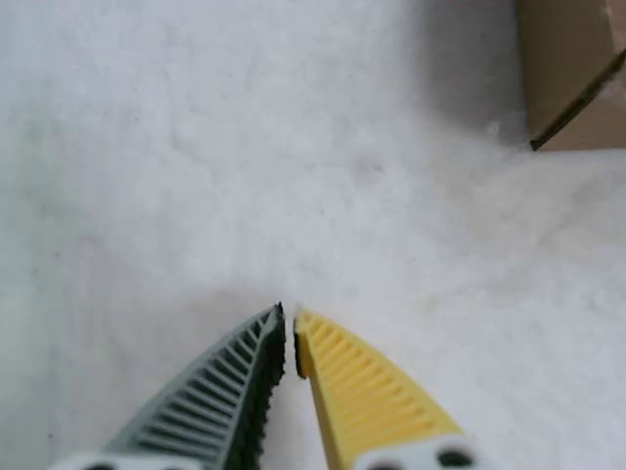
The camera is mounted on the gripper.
**Please give distance of the point at (487, 66) from the point at (595, 354). (Unit: millimetres) Just the number.**
108

**What depth does the camera see the point at (487, 66) at? (Unit: millimetres) Just the number.**
166

**Which one is more distant from the lens: the point at (434, 338) or the point at (241, 48)?**
point at (241, 48)

